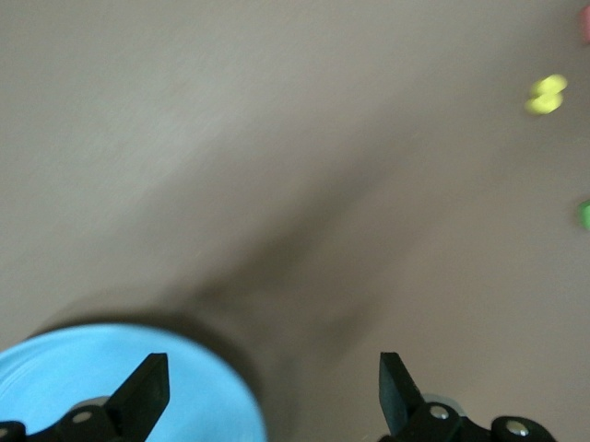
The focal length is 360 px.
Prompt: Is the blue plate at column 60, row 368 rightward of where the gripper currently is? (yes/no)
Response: no

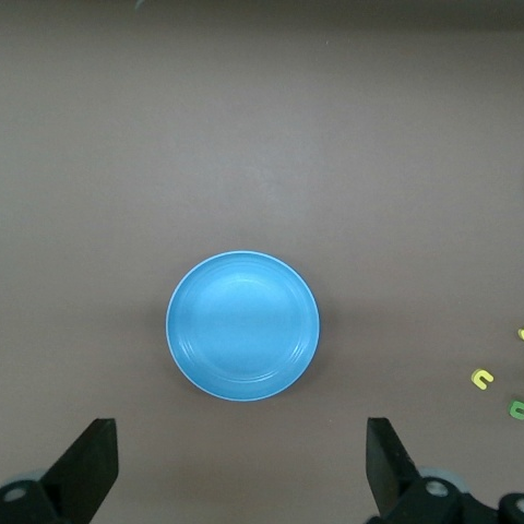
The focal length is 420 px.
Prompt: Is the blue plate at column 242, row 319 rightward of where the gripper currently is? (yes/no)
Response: no

